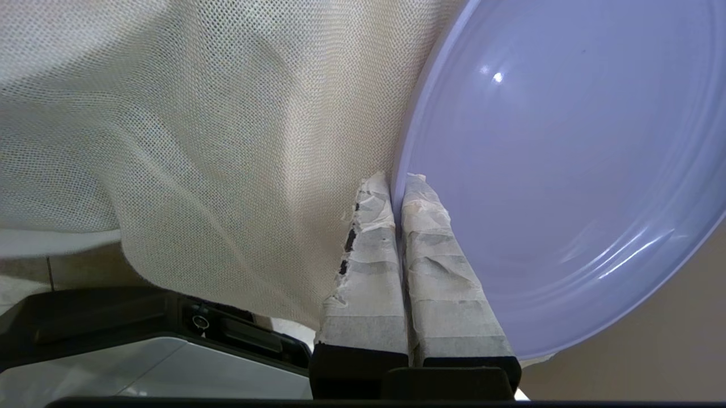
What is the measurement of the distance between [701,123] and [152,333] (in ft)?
1.56

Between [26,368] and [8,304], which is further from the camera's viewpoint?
[8,304]

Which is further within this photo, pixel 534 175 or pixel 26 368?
pixel 26 368

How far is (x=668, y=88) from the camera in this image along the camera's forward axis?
176mm

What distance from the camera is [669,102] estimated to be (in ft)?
0.59

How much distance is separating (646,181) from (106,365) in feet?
1.60

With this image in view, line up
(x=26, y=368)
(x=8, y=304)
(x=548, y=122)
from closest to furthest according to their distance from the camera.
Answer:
(x=548, y=122)
(x=26, y=368)
(x=8, y=304)

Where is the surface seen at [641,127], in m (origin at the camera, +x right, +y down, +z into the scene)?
(0.141, -0.042, 0.185)

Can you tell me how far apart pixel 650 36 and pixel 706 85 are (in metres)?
0.05

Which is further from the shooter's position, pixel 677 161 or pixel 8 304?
pixel 8 304

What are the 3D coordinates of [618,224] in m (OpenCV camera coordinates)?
(0.144, 0.008, 0.206)

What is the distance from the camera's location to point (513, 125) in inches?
6.14

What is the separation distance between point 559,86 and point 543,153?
30 millimetres

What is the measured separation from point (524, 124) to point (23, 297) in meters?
0.71

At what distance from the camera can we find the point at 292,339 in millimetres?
539

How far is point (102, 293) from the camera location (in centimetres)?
50.8

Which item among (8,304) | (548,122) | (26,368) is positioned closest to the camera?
(548,122)

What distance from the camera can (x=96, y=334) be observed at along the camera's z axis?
0.38 metres

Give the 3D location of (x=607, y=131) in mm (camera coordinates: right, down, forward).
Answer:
(119, -39, 178)

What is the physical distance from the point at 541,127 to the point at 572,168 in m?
0.04

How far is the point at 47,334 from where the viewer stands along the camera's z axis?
1.254ft

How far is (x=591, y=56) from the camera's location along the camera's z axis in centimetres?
15.4

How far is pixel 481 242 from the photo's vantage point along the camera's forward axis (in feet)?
0.59
